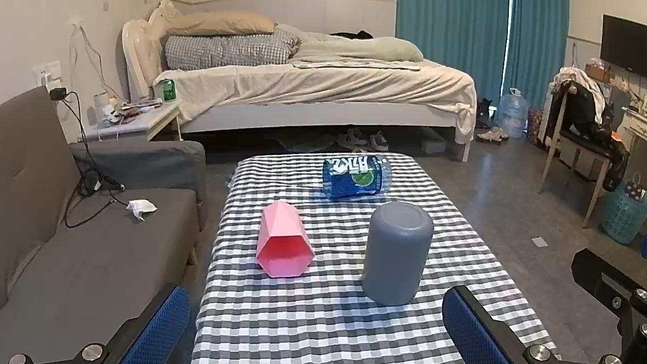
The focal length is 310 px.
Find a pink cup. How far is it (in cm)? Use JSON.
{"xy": [284, 241], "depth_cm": 35.4}
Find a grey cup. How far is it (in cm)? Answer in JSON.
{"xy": [396, 254], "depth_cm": 30.2}
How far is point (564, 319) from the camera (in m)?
0.811
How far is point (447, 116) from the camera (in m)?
1.798
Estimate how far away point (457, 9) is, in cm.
281.1
